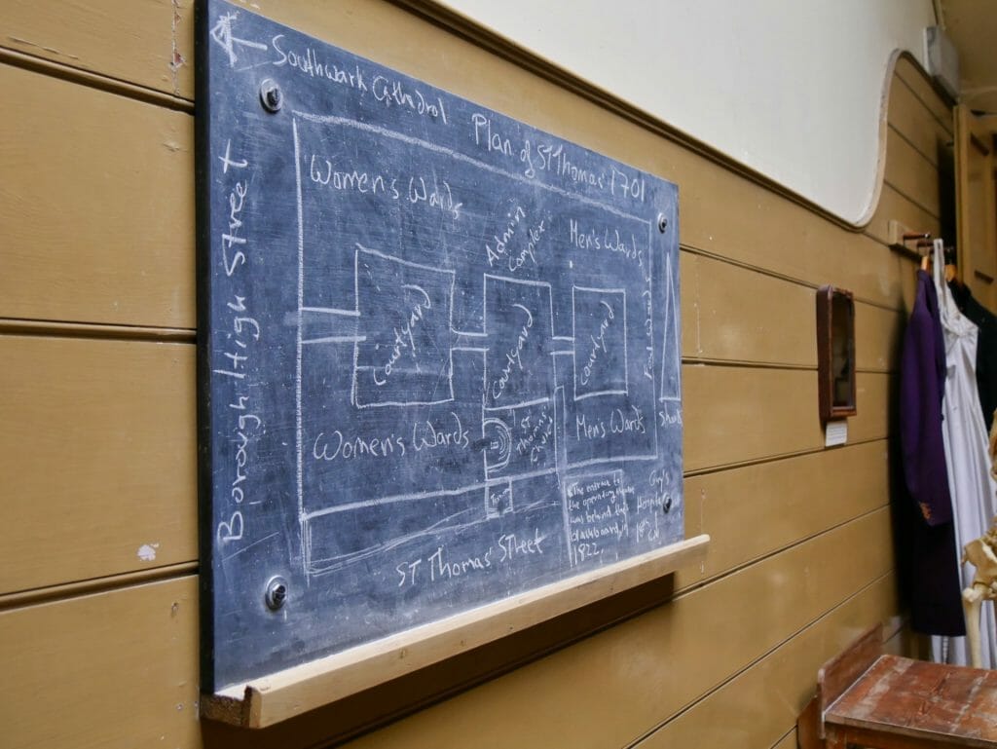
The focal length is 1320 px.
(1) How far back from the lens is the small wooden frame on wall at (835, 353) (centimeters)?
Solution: 341.5cm
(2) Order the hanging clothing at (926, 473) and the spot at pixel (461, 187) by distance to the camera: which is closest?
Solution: the spot at pixel (461, 187)
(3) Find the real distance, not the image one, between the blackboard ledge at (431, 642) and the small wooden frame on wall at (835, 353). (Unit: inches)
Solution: 69.8in
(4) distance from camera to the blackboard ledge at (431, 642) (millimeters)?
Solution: 2008mm
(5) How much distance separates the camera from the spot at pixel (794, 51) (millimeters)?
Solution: 3246mm
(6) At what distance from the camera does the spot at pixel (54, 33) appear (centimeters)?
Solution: 173.1cm
